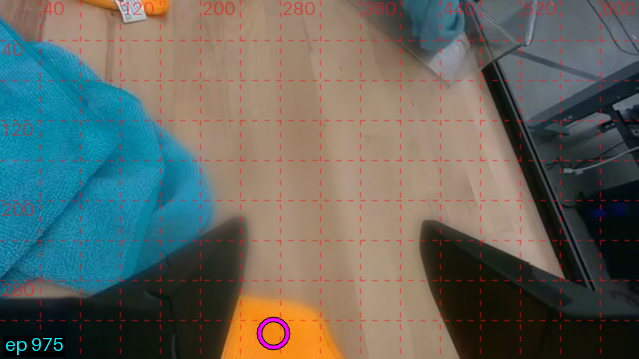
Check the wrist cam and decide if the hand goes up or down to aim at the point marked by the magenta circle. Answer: down
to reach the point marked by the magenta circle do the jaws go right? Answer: no
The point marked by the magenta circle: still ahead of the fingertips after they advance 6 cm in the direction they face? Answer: yes
